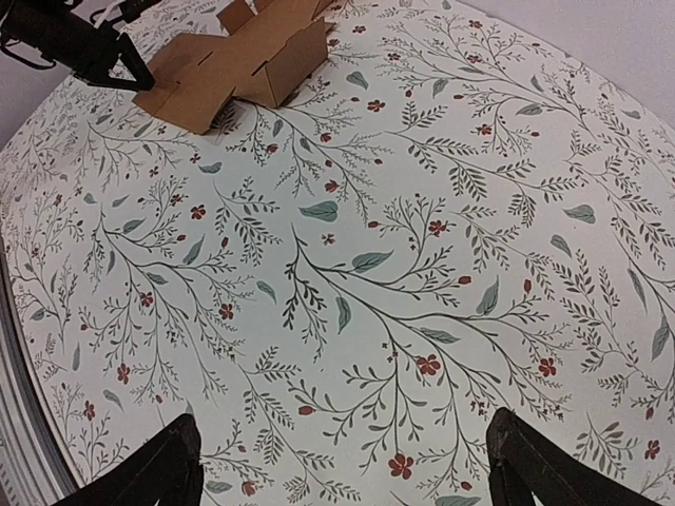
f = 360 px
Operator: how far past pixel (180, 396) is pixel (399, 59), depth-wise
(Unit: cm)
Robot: Roughly 9.4 cm
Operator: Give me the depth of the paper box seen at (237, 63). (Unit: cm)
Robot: Roughly 39.7 cm
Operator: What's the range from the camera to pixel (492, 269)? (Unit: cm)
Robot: Roughly 25.7 cm
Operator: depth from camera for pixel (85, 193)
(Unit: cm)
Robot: Roughly 37.1 cm
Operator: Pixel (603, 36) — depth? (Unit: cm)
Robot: Roughly 27.2 cm
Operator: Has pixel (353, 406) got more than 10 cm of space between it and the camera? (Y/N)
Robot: Y
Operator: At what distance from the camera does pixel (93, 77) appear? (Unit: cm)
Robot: Roughly 29.5 cm
